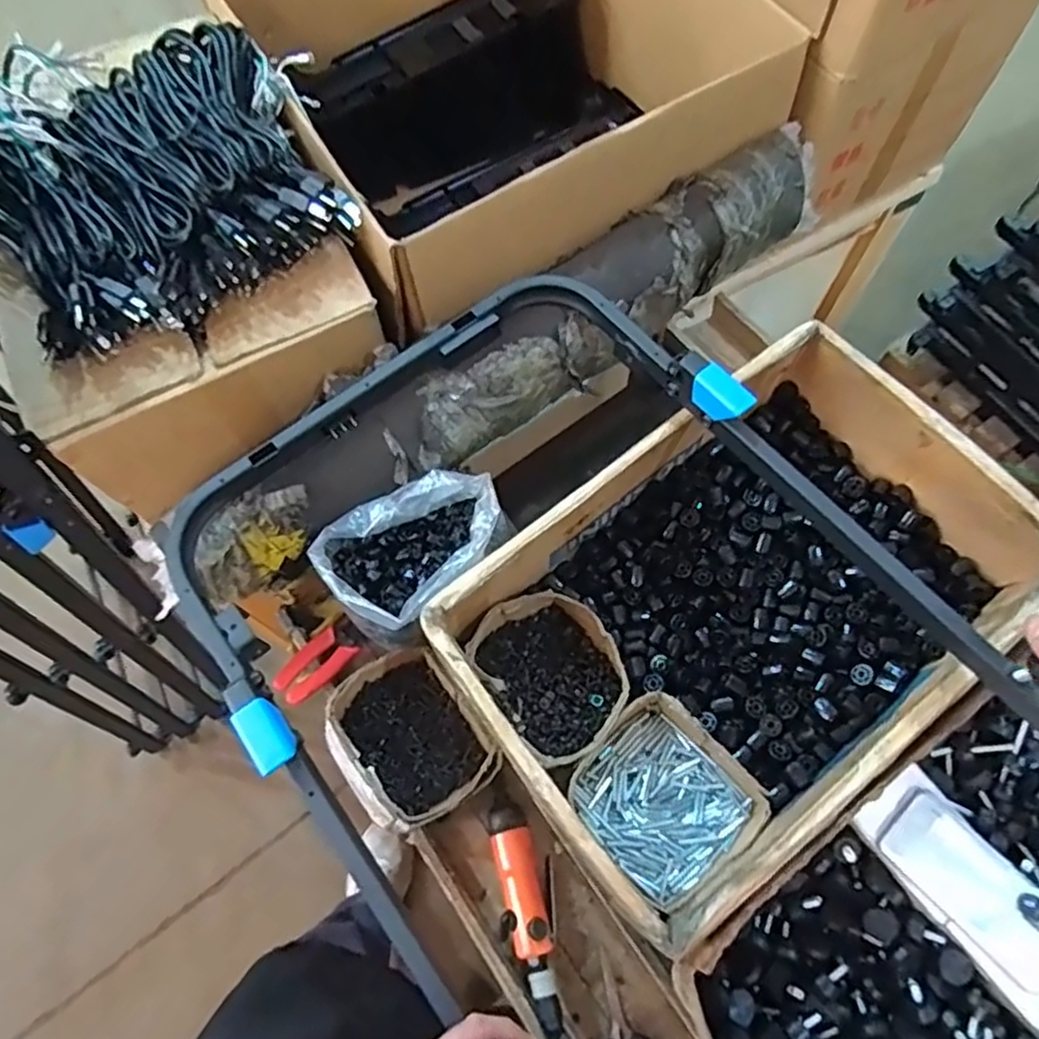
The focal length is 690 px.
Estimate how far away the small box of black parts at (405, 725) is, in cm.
72.4
